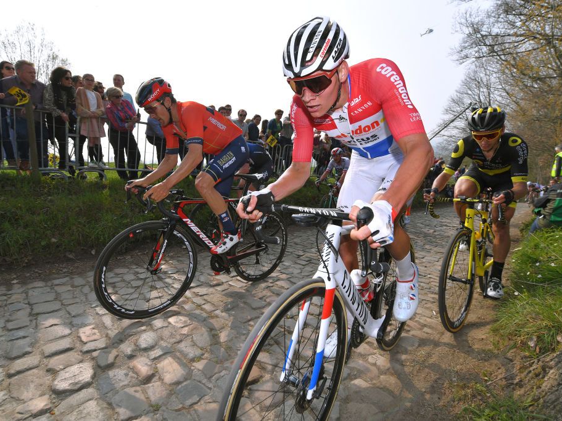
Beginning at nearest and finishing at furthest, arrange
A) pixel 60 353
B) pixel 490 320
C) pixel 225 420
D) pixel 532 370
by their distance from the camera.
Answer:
pixel 225 420 → pixel 532 370 → pixel 60 353 → pixel 490 320

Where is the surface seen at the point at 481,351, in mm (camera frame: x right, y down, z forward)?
(1926, 1355, 2981)

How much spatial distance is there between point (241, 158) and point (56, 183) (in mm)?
4054

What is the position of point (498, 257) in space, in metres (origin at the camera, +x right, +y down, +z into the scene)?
(2.78, 0.61, 3.96)

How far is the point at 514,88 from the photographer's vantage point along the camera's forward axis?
1800cm

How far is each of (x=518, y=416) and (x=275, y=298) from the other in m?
2.61

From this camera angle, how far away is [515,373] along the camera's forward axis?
2477 mm

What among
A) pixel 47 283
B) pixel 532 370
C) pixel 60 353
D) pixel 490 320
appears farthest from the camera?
pixel 47 283

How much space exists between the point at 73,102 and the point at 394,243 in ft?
25.0

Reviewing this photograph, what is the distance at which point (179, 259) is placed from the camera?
469 cm

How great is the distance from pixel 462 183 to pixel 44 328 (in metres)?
5.18

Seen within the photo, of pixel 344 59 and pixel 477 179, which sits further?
pixel 477 179

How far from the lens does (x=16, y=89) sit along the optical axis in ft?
20.0

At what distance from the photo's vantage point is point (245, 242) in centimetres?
474

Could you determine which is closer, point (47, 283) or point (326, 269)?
point (326, 269)

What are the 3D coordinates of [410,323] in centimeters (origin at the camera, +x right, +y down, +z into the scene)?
(145, 127, 349)

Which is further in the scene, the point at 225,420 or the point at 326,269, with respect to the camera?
the point at 326,269

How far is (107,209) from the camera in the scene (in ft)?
19.1

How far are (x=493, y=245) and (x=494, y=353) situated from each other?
159 cm

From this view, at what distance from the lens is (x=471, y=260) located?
3.41m

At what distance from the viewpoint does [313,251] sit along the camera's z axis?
241 inches

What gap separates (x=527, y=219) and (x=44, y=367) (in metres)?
13.1

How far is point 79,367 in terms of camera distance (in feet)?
8.81
